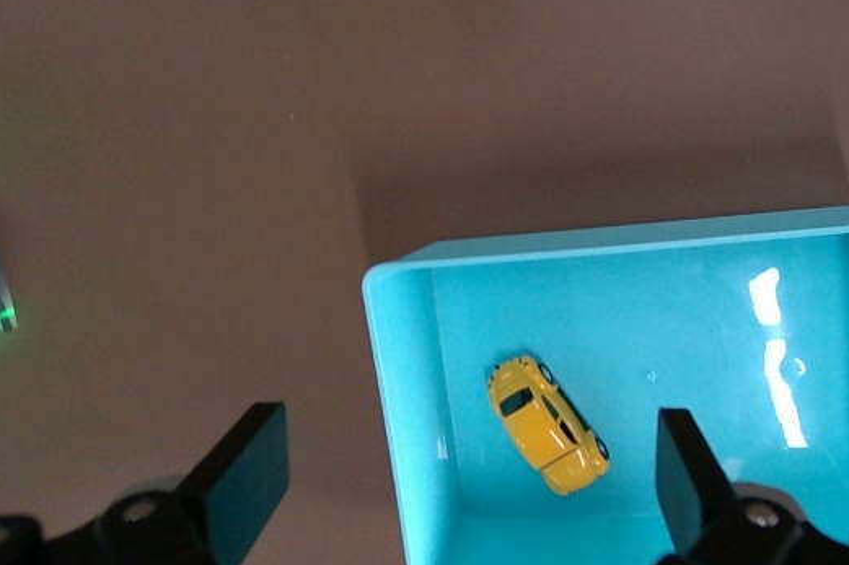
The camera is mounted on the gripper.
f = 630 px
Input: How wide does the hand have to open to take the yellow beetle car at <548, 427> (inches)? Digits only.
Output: 1.9
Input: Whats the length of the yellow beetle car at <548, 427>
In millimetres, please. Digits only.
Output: 104
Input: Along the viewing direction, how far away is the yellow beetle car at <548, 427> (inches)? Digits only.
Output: 17.1
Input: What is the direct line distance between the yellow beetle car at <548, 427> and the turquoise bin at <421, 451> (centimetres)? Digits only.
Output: 8.7
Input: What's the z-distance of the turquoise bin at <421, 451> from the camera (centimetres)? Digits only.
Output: 41.7
